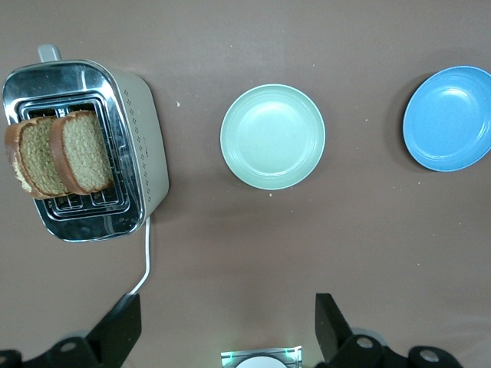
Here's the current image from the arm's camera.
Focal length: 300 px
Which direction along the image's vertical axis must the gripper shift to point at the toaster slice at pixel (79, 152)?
Up.
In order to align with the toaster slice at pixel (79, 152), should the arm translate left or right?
Left.
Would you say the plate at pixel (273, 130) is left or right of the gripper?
Right.
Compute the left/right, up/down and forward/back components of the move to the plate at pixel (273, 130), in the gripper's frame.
2.3 inches right / 5.3 inches up / 16.7 inches forward.
